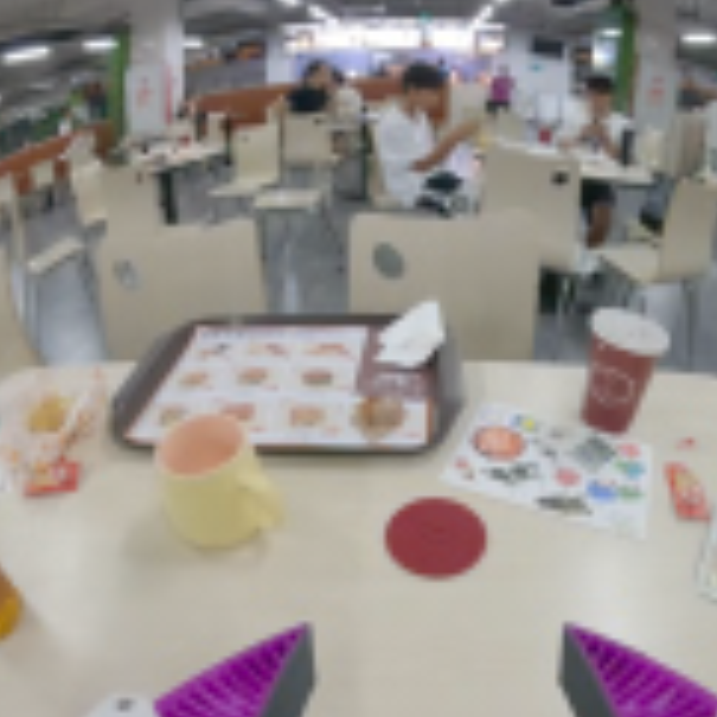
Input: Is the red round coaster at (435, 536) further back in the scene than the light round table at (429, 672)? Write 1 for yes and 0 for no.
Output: 1
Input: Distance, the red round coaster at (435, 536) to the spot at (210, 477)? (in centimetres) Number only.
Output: 20.3
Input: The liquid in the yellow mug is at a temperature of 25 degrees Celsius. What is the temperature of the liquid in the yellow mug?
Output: The liquid in the yellow mug is at 25 degrees Celsius.
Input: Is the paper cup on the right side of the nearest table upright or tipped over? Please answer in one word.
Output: Upright
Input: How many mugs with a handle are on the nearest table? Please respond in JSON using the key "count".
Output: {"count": 1}
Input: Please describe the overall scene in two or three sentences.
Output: The photograph shows a pale table in a large indoor dining area, with a tray, drinking vessels, printed paper and food packaging upon it. Several people are seated at other tables in the background, surrounded by light-coloured chairs. Two purple ribbed gripper fingers are visible at the bottom edge.
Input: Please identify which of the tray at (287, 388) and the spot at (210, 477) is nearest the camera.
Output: spot at (210, 477)
